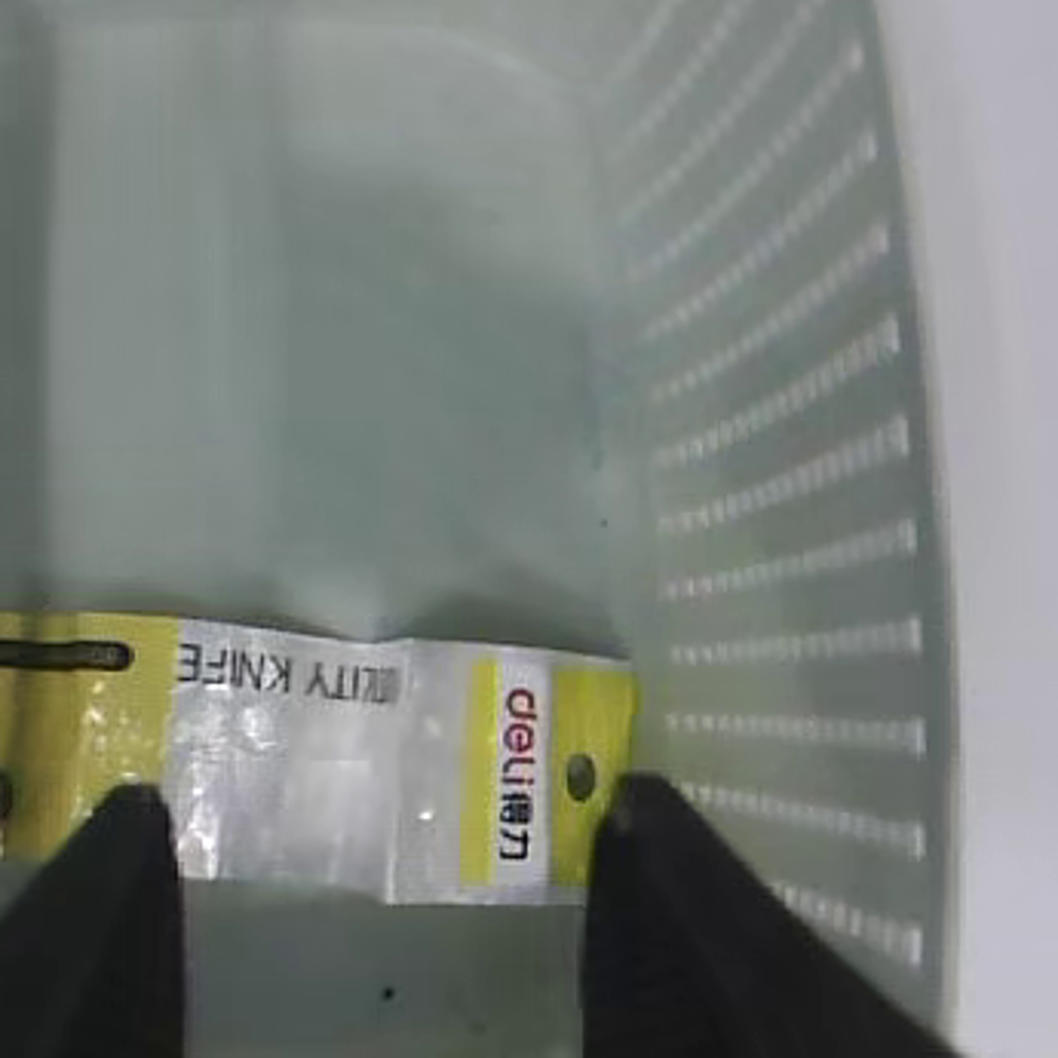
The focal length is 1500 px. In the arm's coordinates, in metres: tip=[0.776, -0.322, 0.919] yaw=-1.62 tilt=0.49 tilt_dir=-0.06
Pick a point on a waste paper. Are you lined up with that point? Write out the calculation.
Waste paper: pixel (207, 734)
Going straight down, the gripper lands at: (359, 719)
Offset right in the picture ≈ -0.023 m
Offset up in the picture ≈ -0.002 m
Picture right, in the arm's axes = (cos(yaw), sin(yaw)) = (cos(-1.62), sin(-1.62)) = (-0.049, -0.999)
Picture up, in the arm's axes = (-sin(yaw), cos(yaw)) = (0.999, -0.049)
Move = offset right × picture right + offset up × picture up = -0.023 × (-0.049, -0.999) + (-0.002) × (0.999, -0.049) = (-0.001, 0.023) m
Goal = tip + move = (0.776, -0.322) + (-0.001, 0.023) = (0.775, -0.299) m
Length of the move = √((-0.001)² + 0.023²) = 0.023 m
Lined up (within 0.02 m)? 0.023 ≥ 0.02, so no
